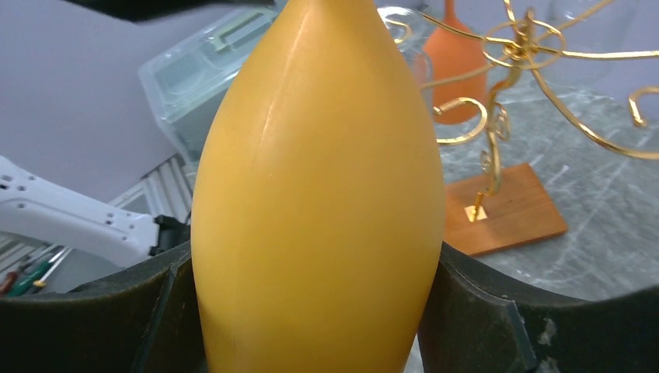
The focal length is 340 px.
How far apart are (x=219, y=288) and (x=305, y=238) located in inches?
0.97

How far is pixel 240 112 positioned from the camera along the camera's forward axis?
0.239 ft

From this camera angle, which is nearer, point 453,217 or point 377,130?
point 377,130

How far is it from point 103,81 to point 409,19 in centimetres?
56.8

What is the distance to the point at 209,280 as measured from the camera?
7.8cm

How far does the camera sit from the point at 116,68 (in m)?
0.585

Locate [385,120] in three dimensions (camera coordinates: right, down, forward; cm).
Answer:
(1.0, -1.4, 7.2)

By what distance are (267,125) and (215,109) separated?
512 mm

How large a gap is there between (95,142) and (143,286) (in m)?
0.716

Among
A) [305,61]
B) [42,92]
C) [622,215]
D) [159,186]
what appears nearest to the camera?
[305,61]

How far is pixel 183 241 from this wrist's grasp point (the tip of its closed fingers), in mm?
409

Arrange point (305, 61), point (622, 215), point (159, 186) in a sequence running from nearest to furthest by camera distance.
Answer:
point (305, 61) → point (622, 215) → point (159, 186)

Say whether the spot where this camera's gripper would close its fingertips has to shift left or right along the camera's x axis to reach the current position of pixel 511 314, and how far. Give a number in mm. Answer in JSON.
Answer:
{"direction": "right", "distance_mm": 37}

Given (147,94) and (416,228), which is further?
(147,94)

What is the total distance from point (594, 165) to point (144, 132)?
81.6 cm

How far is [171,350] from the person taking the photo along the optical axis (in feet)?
0.284

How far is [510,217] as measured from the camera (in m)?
0.490

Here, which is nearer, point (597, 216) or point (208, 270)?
point (208, 270)

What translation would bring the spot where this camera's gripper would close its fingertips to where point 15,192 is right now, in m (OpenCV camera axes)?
(-0.317, -0.011, 0.187)

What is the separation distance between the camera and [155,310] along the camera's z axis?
0.260 feet

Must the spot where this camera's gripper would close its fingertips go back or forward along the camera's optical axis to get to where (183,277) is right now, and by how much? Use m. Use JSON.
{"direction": "back", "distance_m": 0.056}

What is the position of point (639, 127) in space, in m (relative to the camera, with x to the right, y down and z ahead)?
(0.483, -0.091, 0.531)

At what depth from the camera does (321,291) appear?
72 mm

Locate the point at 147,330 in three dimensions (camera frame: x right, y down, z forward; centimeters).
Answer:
(-4.3, 3.3, 7.6)

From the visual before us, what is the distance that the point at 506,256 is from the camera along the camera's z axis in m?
0.481

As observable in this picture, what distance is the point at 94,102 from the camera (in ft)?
1.964

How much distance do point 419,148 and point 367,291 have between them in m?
0.034
